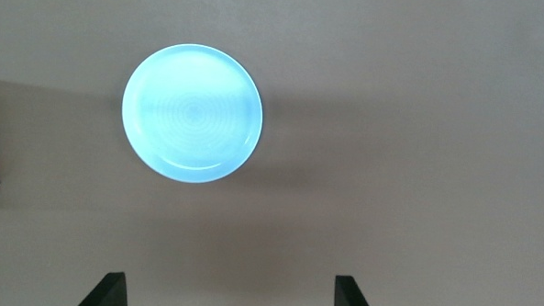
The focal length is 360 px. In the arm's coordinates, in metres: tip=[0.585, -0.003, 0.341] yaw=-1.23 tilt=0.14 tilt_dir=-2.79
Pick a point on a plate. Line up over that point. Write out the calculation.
Plate: at (193, 112)
Where the gripper would land: (246, 136)
Offset right in the picture ≈ -0.073 m
Offset up in the picture ≈ 0.033 m
Picture right, in the arm's axes = (cos(yaw), sin(yaw)) = (cos(-1.23), sin(-1.23)) = (0.334, -0.942)
Picture up, in the arm's axes = (-sin(yaw), cos(yaw)) = (0.942, 0.334)
Move = offset right × picture right + offset up × picture up = -0.073 × (0.334, -0.942) + 0.033 × (0.942, 0.334) = (0.007, 0.080) m
New position = tip + move = (0.585, -0.003) + (0.007, 0.080) = (0.592, 0.077) m
Length of the move = √(0.007² + 0.080²) = 0.080 m
Already lined up (within 0.02 m)? 0.080 ≥ 0.02, so no
